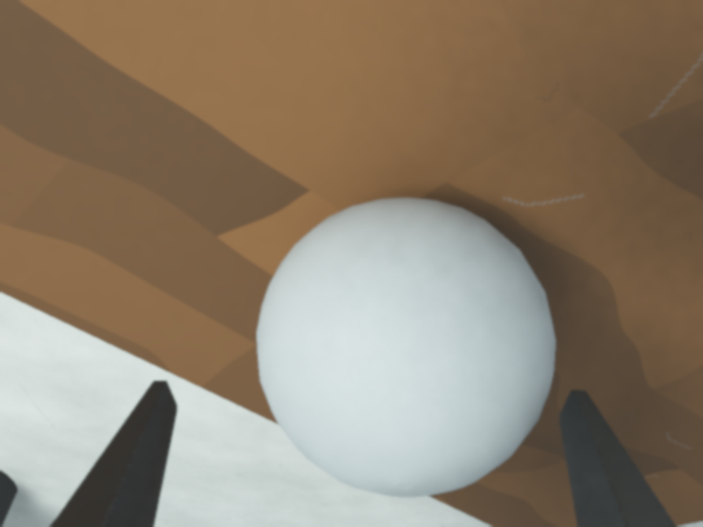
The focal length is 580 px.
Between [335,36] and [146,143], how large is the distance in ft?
0.174

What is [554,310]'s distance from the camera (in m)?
0.176

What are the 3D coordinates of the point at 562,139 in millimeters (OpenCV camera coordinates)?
(48, -28, 130)

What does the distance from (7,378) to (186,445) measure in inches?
3.12

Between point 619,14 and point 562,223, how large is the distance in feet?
0.178

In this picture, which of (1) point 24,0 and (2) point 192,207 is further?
(2) point 192,207

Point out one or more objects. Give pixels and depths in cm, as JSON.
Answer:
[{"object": "ball", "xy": [405, 347], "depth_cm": 10.1}]

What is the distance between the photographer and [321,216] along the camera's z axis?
0.151 m

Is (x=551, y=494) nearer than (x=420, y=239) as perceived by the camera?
No

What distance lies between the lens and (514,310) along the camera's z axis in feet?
0.353

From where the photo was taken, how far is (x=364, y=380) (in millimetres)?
102

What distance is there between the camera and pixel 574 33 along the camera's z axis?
4.40 inches

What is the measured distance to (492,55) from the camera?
0.381 ft

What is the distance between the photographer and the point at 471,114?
0.414 ft

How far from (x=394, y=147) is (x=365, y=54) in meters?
0.024

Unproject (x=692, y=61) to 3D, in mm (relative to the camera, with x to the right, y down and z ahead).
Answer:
(68, -40, 115)

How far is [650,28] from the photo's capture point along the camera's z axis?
0.110 meters

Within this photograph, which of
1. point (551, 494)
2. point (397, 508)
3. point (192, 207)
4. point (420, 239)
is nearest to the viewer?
point (420, 239)
